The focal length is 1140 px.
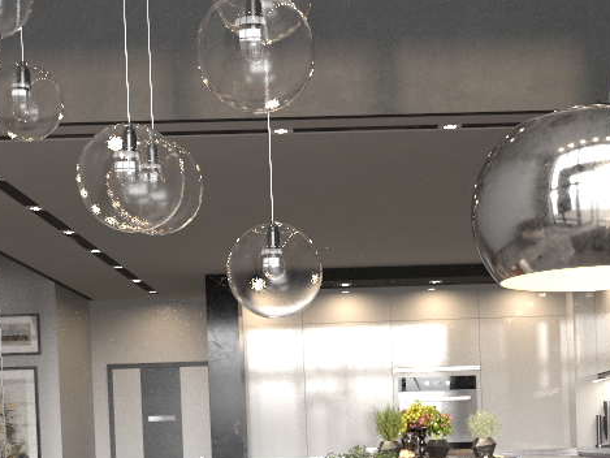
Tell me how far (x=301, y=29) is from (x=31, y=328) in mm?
7586

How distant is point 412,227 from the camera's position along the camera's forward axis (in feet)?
24.6

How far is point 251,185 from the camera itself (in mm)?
6228

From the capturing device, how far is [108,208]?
259cm

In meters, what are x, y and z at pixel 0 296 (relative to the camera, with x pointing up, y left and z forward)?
(-0.56, 2.47, 9.59)

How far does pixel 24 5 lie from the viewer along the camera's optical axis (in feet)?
9.00

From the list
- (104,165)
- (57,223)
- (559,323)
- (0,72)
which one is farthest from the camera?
(559,323)

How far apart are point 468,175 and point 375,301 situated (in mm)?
3605

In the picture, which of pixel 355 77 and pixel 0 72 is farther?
pixel 355 77

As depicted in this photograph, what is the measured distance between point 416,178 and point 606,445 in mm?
3844

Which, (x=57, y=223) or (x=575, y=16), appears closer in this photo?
(x=575, y=16)

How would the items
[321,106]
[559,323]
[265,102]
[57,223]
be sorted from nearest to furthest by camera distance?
[265,102]
[321,106]
[57,223]
[559,323]

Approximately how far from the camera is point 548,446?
9.29 m

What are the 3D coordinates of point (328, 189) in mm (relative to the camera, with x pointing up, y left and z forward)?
(206, -131, 6358)

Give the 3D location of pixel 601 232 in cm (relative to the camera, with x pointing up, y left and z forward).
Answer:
(0, -35, 135)

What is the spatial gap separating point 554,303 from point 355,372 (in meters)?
1.77

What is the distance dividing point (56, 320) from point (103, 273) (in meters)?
0.70

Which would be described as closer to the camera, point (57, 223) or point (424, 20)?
point (424, 20)

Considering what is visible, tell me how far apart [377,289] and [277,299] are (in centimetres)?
681

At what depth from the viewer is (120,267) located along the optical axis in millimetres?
8909

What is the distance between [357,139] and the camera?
536 cm

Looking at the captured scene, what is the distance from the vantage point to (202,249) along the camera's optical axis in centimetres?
816

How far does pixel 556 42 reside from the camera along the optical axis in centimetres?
499
